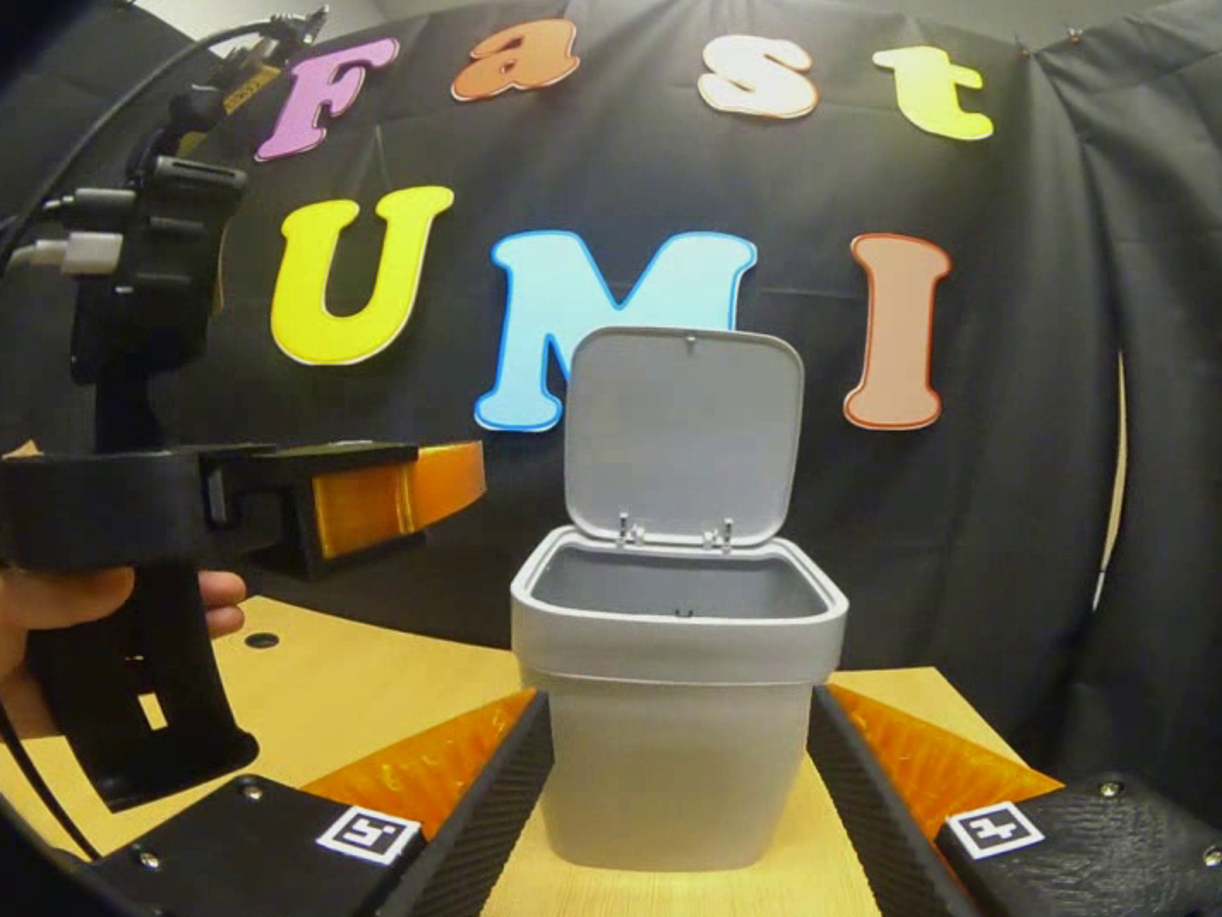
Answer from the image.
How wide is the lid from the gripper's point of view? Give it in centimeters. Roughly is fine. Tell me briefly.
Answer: That'd be about 19 centimeters.
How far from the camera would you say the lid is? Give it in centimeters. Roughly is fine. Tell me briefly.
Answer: It's roughly 44 centimeters from the lens.
